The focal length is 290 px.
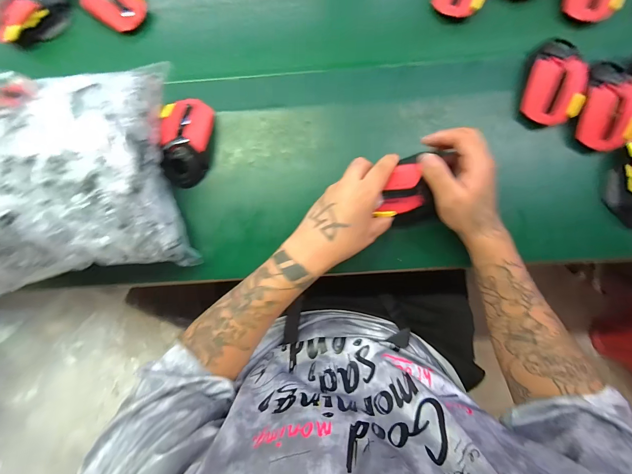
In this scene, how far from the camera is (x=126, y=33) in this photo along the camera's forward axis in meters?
0.45

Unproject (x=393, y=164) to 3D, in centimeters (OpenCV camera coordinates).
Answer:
(9.2, -8.5, 34.2)

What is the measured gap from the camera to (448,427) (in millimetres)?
264

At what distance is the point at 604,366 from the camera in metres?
1.04

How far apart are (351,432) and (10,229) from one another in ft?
1.29

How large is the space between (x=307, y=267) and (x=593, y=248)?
41.0 cm

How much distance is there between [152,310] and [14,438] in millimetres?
285

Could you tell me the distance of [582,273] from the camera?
99.4 centimetres

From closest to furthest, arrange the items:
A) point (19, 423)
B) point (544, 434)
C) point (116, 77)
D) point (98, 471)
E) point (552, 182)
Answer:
1. point (98, 471)
2. point (544, 434)
3. point (116, 77)
4. point (552, 182)
5. point (19, 423)

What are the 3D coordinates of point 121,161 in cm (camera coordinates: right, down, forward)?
(-22.0, -8.6, 32.8)

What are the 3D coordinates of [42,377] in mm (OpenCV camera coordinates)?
(-508, 261, 540)

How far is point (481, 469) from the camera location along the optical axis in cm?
22.4

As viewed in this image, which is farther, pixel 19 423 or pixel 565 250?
pixel 19 423

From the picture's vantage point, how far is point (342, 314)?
483 mm

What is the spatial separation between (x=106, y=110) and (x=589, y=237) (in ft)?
2.11

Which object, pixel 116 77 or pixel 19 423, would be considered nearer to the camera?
pixel 116 77

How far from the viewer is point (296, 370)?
1.213ft

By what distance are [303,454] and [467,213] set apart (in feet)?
0.96

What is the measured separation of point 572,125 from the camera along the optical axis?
39.6 centimetres

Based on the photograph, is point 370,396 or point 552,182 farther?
point 552,182

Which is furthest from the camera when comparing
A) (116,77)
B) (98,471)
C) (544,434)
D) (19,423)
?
(19,423)

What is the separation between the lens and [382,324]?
0.46m

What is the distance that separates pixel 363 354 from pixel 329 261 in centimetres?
14.0
